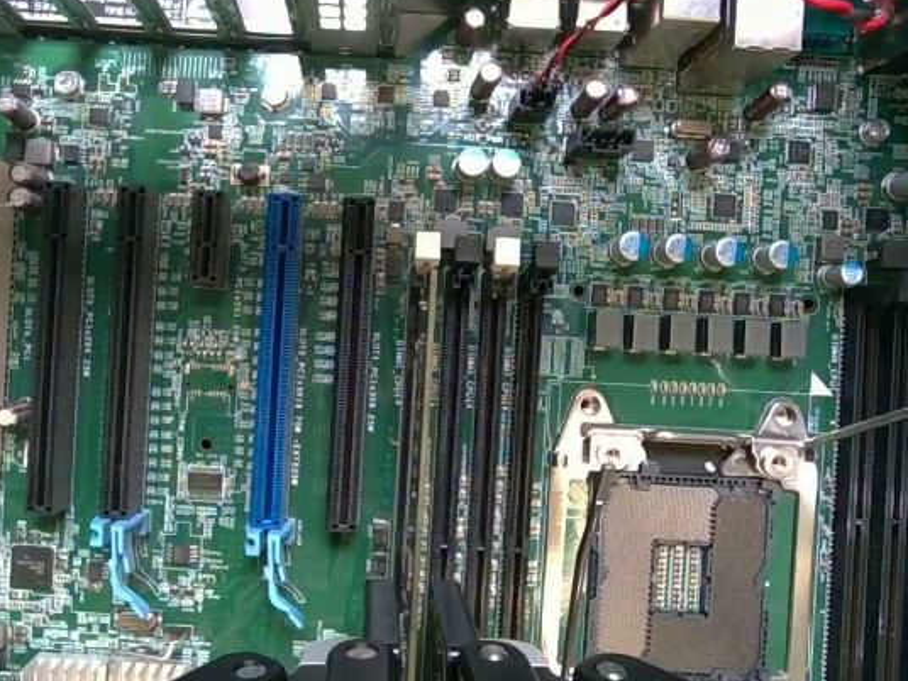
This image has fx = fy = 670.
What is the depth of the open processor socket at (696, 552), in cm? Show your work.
Real span ≈ 7.7 cm
Endpoints: (547, 545), (814, 559)
Span in pixels = √((814 − 547)² + (559 − 545)²) = 267 px
Distance = focal length × real span ÷ span in pixels = 670 × 7.7 ÷ 267 = 19.3 cm
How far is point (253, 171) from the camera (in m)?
0.186
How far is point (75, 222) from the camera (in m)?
0.183
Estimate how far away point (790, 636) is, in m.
0.188
